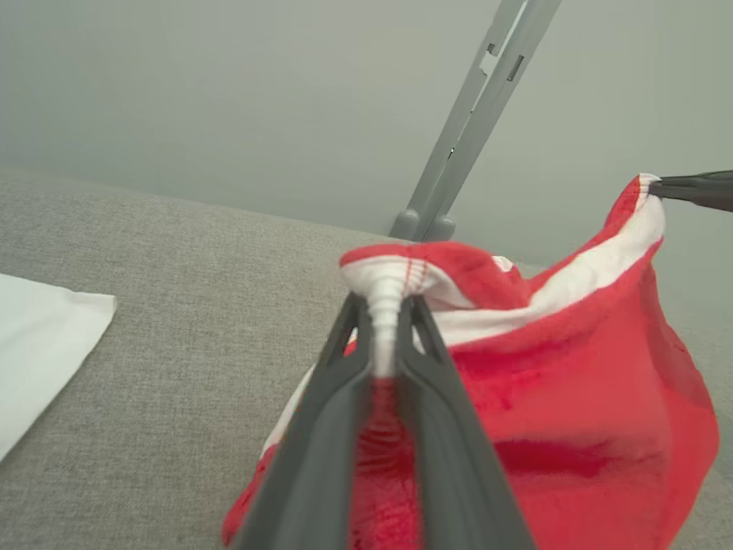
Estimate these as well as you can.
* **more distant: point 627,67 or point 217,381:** point 627,67
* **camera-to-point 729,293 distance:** 35.4 inches
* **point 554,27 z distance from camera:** 22.1 inches
